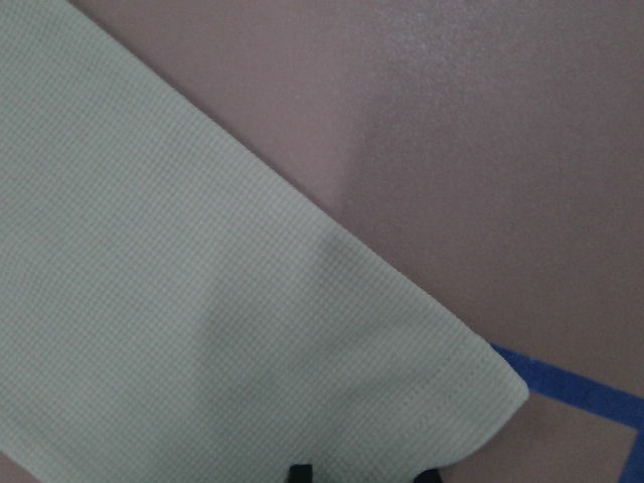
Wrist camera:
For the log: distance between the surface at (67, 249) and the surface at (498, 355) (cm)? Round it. 15
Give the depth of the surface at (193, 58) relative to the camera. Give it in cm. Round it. 16
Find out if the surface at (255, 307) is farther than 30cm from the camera no
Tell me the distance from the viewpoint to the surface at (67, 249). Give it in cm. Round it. 16
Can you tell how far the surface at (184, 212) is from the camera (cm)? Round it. 16
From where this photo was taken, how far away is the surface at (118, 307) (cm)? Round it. 16
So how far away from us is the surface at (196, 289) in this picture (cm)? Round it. 15
